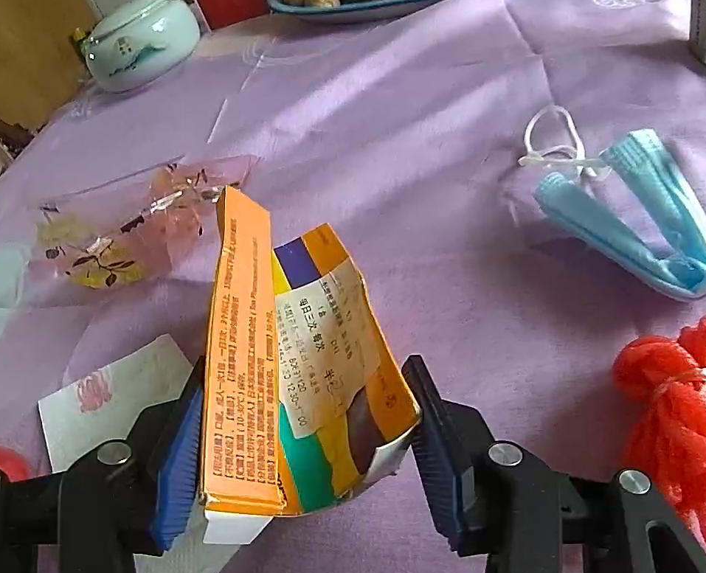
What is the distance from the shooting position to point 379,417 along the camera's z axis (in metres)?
0.107

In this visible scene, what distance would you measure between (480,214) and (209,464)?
151 mm

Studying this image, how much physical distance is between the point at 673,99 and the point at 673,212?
0.468ft

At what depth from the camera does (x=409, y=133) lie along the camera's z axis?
24.1 centimetres

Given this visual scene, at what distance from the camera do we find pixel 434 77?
0.898ft

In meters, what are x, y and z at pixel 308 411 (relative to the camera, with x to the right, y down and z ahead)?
(-0.012, 0.034, 0.120)

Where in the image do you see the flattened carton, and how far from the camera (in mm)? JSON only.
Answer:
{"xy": [288, 378], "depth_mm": 127}

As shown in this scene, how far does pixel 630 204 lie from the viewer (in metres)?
0.171

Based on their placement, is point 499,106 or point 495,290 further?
point 499,106

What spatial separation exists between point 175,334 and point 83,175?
0.782ft

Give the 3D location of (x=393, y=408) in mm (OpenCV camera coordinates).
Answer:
(10, 29, 105)

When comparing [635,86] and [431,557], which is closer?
[431,557]

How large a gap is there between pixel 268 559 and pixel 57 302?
7.91 inches

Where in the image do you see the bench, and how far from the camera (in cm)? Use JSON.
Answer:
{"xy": [384, 164], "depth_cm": 23.1}

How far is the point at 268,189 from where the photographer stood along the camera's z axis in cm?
24.4

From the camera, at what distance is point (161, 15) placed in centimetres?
40.8

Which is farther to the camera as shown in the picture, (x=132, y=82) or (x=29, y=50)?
(x=29, y=50)

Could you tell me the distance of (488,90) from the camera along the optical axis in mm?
250

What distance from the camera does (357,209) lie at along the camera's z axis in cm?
21.5
